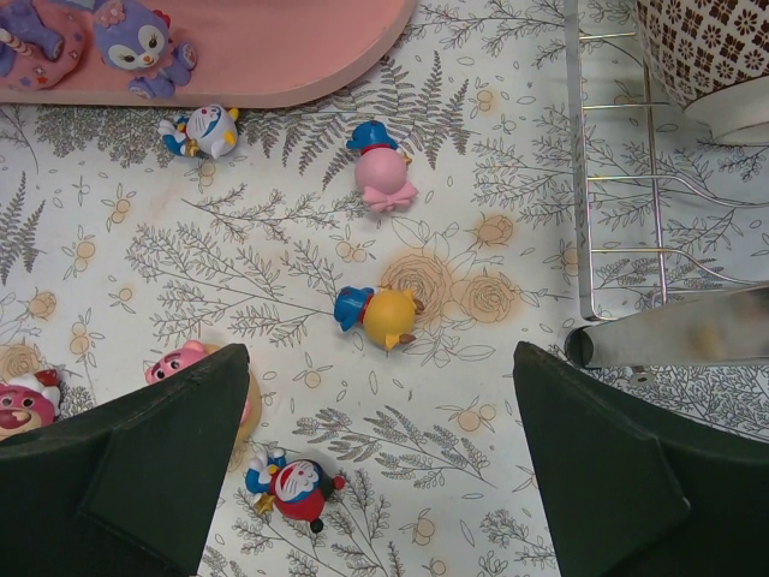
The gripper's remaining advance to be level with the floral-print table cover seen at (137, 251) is 12.8 centimetres.
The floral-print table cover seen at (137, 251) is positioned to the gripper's left.
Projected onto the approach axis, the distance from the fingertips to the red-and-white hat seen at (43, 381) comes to 5.5 centimetres.
